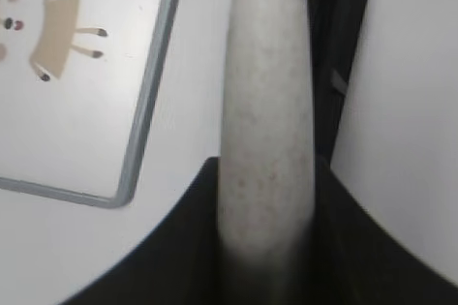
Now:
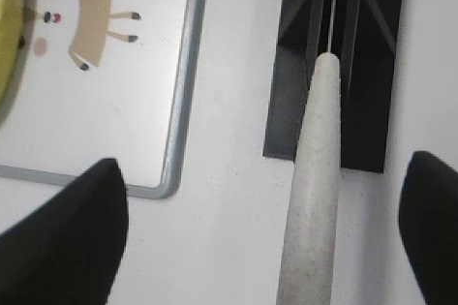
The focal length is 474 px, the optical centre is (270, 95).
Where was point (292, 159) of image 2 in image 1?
hidden
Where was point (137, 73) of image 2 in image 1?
[100, 89]
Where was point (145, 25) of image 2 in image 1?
[111, 43]
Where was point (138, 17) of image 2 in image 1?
[105, 35]
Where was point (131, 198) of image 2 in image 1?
[84, 207]
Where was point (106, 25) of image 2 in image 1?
[71, 39]
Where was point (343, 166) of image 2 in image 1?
hidden
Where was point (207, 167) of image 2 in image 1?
[162, 184]
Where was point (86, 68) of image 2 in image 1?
[47, 78]
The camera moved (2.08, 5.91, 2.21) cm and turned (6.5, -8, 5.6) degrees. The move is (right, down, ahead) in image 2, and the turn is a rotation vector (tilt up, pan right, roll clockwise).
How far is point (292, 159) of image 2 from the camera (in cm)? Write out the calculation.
Match in image 1: hidden, so can't triangulate
Estimated depth ≈ 30.8 cm
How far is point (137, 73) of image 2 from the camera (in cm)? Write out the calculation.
Match in image 1: (100, 89)
Lens distortion: small
With the camera's turn undone = (100, 89) rotated by (-6.5, 8, -5.6) degrees = (173, 155)
Shift in y = 155 - 73 = 82 px
Pixels from centre = 155 - 95 = 60 px
Depth = (focal length * move down - pixels from centre * move ahead) / shift = (474 * 5.91 - 60 * 2.21) / 82 = (2801.34 - 132.6) / 82 = 2668.74 / 82 = 32.5 cm
